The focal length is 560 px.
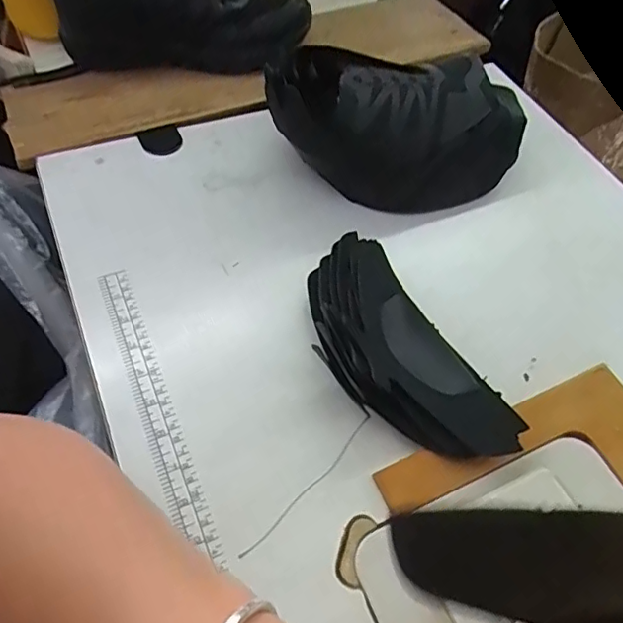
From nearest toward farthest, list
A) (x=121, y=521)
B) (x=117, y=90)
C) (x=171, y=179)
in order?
(x=121, y=521) < (x=171, y=179) < (x=117, y=90)

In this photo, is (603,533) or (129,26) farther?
(129,26)

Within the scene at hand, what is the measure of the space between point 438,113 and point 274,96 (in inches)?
5.71

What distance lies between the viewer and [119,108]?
61.3 cm

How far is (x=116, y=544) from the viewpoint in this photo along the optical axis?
0.824 ft

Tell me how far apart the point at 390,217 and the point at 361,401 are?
0.20 meters

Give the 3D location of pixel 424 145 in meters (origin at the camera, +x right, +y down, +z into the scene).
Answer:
(0.099, -0.144, 0.492)

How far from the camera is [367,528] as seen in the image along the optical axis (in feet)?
1.19

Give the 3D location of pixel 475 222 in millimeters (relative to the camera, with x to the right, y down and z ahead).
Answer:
(151, -83, 521)

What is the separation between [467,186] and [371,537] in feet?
1.10

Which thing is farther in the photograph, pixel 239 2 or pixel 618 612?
pixel 239 2

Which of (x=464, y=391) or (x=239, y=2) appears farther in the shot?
(x=239, y=2)

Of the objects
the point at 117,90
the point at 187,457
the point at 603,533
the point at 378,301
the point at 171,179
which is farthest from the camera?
the point at 117,90

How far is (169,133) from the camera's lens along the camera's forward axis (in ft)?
1.83

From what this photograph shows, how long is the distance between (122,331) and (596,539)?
1.172 feet

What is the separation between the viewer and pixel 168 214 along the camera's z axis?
55.8 cm

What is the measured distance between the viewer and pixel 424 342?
0.41 m

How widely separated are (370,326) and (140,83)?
39.8 centimetres

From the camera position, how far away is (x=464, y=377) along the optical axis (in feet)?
1.28

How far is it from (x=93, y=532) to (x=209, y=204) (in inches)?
13.88

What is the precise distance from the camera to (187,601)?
0.24 m

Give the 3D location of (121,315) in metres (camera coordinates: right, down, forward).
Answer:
(-0.147, 0.003, 0.437)

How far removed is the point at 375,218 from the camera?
1.688 feet
